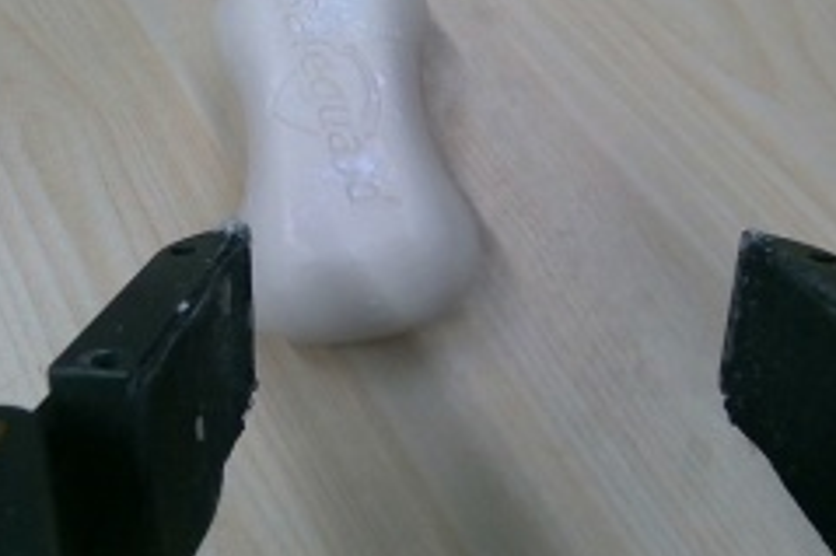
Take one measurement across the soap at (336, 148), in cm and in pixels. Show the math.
True span ≈ 3.9 cm
Opposite edges: (249, 160), (432, 136)
Span in the image = √((432 - 249)² + (160 - 136)²) = 185 px
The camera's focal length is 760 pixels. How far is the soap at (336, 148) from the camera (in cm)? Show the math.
Depth = focal length × true span / span in the image = 760 × 3.9 / 185 = 16.0 cm
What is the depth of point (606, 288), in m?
0.181
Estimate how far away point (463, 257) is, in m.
0.156
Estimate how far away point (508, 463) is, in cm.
16.6
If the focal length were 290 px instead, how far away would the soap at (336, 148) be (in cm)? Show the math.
Depth = focal length × true span / span in the image = 290 × 3.9 / 185 = 6.1 cm
